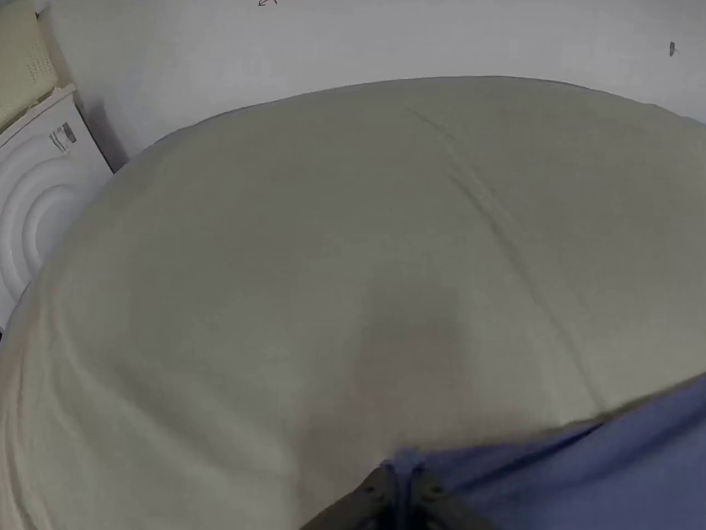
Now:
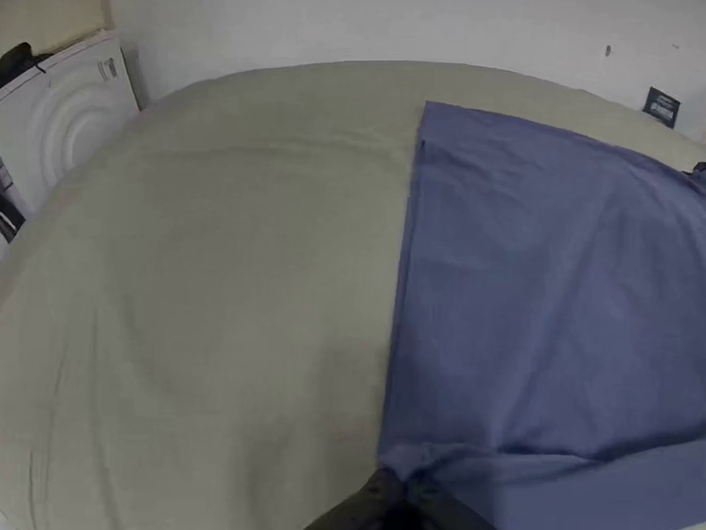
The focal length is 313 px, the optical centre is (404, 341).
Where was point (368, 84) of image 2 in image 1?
[369, 139]
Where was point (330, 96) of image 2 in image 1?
[301, 182]
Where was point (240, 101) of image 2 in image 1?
[184, 190]
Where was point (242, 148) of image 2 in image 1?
[144, 376]
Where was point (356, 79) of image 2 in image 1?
[350, 125]
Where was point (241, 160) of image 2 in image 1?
[140, 430]
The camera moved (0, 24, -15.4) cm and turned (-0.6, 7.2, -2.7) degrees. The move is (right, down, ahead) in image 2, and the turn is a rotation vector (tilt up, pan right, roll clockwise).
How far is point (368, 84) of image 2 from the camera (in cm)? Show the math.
Match in image 1: (369, 139)
Lens distortion: too large to triangulate
Estimated depth ≈ 44.5 cm
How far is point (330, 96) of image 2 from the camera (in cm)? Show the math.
Match in image 1: (301, 182)
Lens distortion: too large to triangulate
Estimated depth ≈ 39.7 cm
